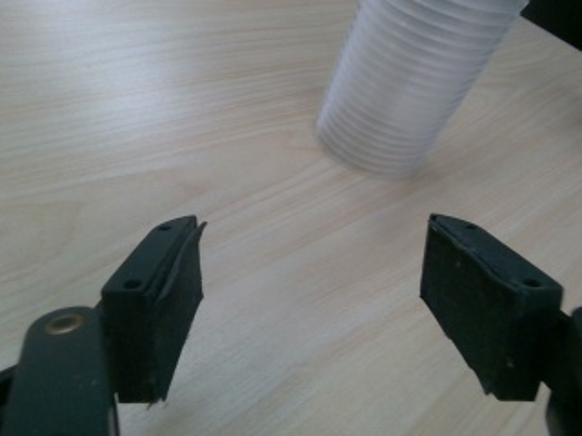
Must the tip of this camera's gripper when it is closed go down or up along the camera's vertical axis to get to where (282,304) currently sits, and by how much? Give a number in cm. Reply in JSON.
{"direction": "down", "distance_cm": 2.8}

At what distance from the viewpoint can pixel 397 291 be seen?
18.4cm

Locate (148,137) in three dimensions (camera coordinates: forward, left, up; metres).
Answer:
(0.204, 0.075, 0.042)

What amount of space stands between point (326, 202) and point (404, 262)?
0.162 feet

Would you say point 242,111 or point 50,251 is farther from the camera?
point 242,111

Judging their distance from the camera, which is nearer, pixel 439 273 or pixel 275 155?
pixel 439 273

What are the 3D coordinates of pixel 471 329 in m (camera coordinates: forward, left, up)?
(0.082, -0.037, -0.023)

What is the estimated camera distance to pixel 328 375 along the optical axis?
15.0 cm

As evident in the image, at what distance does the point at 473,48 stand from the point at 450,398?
147 millimetres

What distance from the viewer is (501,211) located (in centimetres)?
24.3

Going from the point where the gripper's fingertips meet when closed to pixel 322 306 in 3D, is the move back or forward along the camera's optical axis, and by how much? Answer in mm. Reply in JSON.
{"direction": "forward", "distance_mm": 55}

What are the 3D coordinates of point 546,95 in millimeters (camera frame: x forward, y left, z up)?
(372, -235, 113)

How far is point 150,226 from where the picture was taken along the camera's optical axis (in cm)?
17.1

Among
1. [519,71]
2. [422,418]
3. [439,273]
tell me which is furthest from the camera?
[519,71]

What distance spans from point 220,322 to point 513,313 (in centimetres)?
10.8

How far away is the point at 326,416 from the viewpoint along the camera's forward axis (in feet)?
0.461

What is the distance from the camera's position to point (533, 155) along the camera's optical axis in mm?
297

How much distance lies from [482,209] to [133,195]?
7.72 inches

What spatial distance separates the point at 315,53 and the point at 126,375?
290 millimetres

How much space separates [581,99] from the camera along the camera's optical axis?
38.9 centimetres

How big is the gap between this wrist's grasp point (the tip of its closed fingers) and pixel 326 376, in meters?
0.064

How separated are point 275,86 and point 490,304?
0.727ft

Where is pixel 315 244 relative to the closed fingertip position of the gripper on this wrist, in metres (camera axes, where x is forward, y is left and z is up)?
(0.075, -0.007, -0.005)

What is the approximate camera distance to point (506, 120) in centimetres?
32.0

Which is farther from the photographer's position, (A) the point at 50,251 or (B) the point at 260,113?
(B) the point at 260,113

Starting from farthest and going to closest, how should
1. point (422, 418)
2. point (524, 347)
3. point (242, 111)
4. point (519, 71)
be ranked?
point (519, 71), point (242, 111), point (422, 418), point (524, 347)

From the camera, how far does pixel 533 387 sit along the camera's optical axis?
2.88 inches
